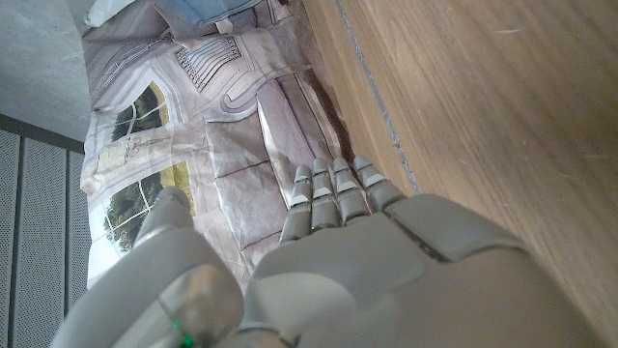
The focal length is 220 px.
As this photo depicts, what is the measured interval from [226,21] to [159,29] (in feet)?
0.904

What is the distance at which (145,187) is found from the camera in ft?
1.817

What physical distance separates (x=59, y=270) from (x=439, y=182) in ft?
5.462

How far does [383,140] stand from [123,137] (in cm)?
74.6

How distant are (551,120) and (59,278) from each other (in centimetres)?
172.2

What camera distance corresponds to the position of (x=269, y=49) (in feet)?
2.062

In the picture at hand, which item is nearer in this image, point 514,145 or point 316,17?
point 514,145

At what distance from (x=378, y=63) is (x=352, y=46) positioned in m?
0.103

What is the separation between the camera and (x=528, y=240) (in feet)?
0.451

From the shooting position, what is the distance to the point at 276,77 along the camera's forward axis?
59.8 centimetres

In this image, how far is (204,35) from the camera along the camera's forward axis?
0.754m

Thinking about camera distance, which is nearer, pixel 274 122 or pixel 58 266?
pixel 274 122

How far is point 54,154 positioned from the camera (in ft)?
3.877

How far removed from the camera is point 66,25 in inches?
31.47

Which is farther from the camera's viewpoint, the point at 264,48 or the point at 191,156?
the point at 264,48

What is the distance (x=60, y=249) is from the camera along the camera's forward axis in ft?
3.612

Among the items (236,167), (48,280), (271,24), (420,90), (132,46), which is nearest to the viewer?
(420,90)

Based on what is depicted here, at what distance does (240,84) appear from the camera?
2.037ft

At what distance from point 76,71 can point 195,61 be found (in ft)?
2.450

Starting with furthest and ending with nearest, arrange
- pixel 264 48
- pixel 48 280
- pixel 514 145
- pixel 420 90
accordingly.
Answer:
pixel 48 280
pixel 264 48
pixel 420 90
pixel 514 145

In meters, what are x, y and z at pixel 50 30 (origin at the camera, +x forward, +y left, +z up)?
(0.800, 0.935, 0.503)

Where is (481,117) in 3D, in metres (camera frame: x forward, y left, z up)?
(0.146, -0.120, 0.038)

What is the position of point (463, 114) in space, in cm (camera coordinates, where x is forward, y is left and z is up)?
(16.1, -11.9, 4.4)
